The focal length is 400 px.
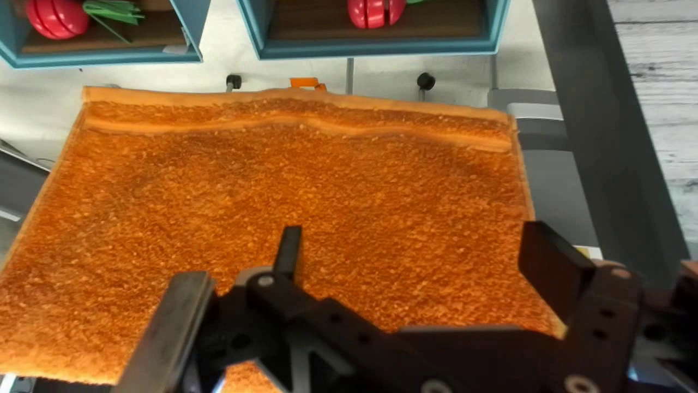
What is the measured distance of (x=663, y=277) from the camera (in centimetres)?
19.1

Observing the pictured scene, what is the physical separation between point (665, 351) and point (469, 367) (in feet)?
0.243

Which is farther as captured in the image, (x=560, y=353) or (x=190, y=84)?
(x=190, y=84)

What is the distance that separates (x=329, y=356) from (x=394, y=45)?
0.399 m

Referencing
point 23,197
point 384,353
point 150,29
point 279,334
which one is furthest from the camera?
point 23,197

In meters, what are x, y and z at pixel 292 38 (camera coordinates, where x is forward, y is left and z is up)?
(0.457, 0.064, 0.181)

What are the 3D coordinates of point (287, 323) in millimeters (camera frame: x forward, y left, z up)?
(104, 16, -33)

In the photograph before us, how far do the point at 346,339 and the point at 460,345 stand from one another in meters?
0.028

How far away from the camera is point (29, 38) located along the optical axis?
50.5 cm

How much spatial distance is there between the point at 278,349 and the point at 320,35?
407 mm

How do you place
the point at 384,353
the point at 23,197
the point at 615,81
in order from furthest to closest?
the point at 23,197
the point at 615,81
the point at 384,353

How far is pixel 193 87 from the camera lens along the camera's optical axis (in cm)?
158.5

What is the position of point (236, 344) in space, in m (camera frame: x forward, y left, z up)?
(0.107, 0.030, -0.039)

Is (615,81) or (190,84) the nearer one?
(615,81)

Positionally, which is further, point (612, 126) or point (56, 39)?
point (56, 39)

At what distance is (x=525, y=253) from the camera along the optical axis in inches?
6.44

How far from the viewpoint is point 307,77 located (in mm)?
1435

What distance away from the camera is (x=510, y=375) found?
0.282ft

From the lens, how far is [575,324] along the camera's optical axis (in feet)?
0.307

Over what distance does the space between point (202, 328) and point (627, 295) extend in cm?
11.3

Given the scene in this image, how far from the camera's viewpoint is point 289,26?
0.461m

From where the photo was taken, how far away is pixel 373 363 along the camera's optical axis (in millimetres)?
82

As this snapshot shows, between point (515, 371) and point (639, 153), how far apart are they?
0.617ft
